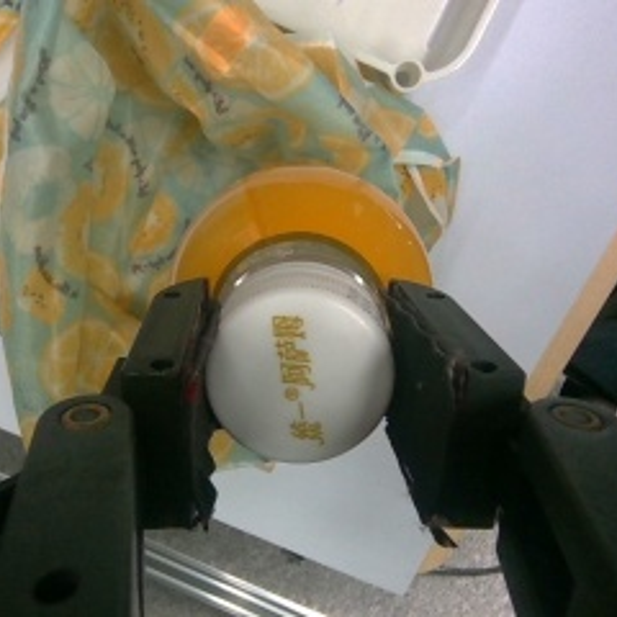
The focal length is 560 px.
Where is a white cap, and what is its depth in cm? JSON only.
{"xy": [302, 366], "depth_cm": 9.2}
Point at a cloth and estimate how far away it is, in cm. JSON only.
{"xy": [44, 194], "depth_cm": 22.9}
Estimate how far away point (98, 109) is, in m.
0.237
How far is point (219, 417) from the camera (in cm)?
9.6
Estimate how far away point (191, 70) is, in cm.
23.0
